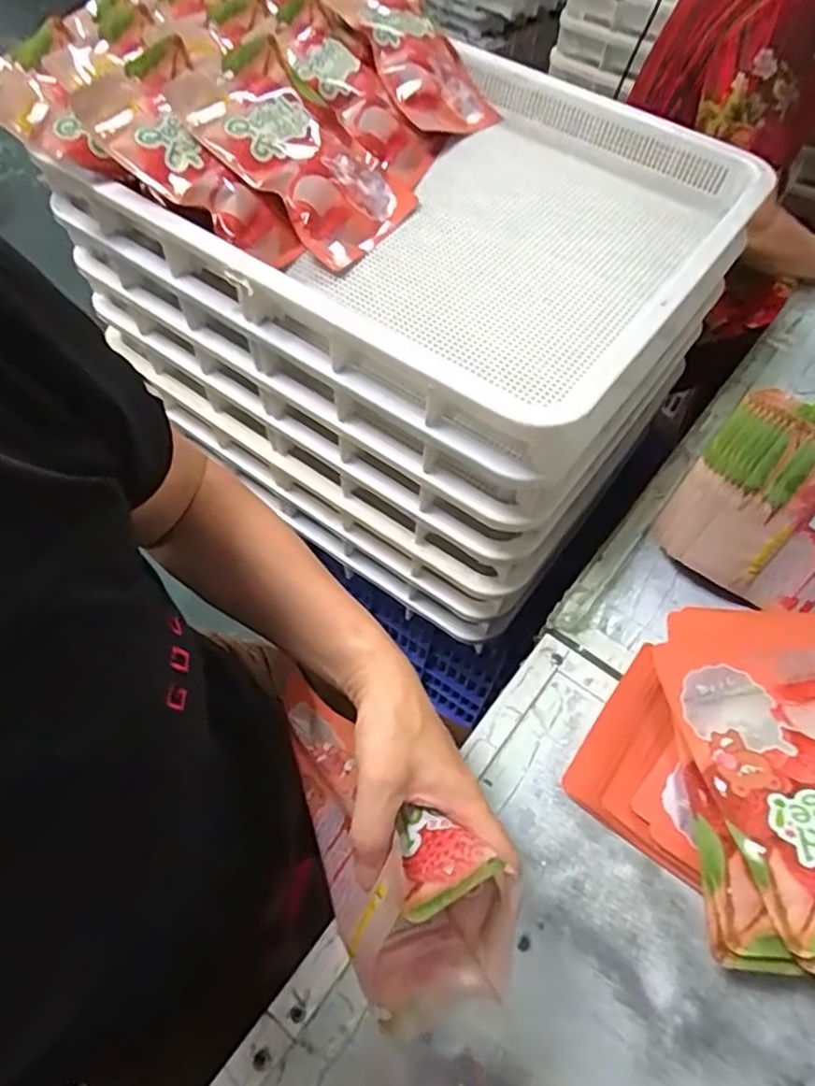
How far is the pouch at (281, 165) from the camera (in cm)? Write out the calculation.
Opposite edges: (186, 72), (367, 254)
True size ≈ 24.9 cm
Size in pixels = √((367 − 186)² + (254 − 72)²) = 257 px
Focal length ≈ 660 px
Distance from the camera = focal length × true size / size in pixels = 660 × 24.9 / 257 = 63.9 cm
